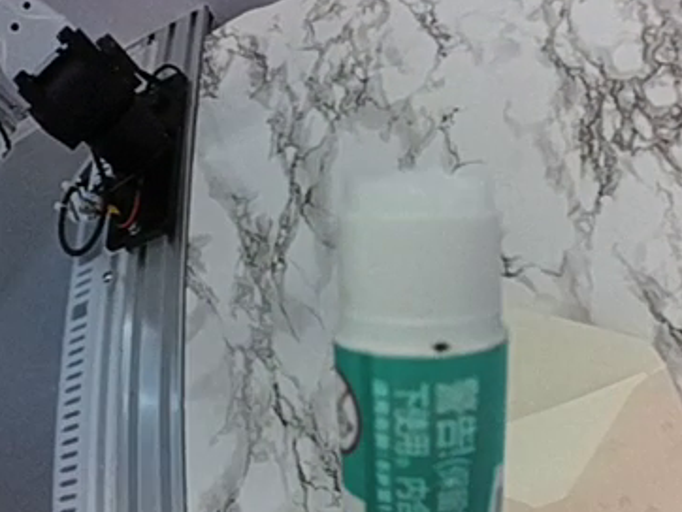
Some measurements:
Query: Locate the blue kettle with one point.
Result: There isn't a blue kettle in this view.
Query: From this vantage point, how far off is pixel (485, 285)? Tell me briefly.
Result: The camera depth at pixel (485, 285) is 2.4 in.
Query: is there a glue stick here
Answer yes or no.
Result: Yes
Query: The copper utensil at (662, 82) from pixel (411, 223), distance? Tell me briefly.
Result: The camera can't see the copper utensil from here.
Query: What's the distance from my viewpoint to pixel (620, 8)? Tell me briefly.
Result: The depth of pixel (620, 8) is 17.6 in.
